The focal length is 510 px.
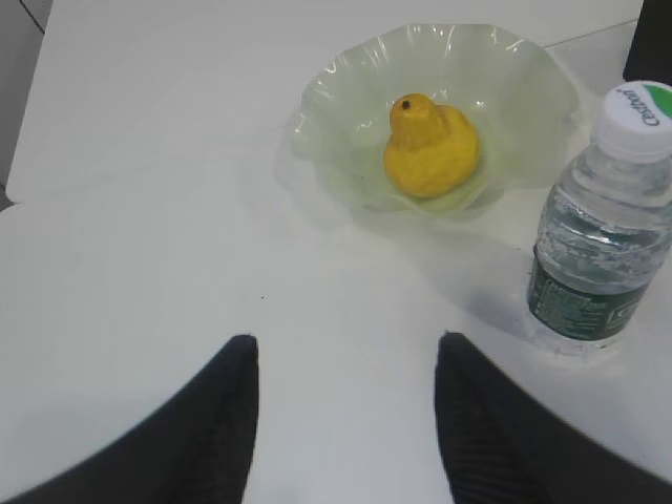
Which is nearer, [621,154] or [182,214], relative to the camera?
[621,154]

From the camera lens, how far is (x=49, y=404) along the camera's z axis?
14.96 inches

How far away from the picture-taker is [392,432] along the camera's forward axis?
1.050ft

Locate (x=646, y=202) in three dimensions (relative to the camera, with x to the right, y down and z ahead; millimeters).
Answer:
(133, -14, 223)

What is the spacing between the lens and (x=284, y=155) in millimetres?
486

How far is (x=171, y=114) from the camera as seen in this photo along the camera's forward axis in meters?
0.557

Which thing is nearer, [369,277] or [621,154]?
[621,154]

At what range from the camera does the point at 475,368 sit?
0.099 m

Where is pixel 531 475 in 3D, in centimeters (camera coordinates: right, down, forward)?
(2.5, 3.1, 6.8)

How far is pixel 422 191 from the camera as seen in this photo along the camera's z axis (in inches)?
15.62

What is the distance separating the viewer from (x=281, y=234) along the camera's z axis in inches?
16.93

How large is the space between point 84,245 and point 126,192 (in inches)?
2.50

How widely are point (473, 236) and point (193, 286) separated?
224 mm

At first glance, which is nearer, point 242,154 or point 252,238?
point 252,238

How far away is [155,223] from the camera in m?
0.467

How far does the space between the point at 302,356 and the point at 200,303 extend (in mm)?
99

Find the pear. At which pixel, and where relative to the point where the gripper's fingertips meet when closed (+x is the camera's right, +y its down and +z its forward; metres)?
(429, 147), offset (0.066, -0.096, 0.256)
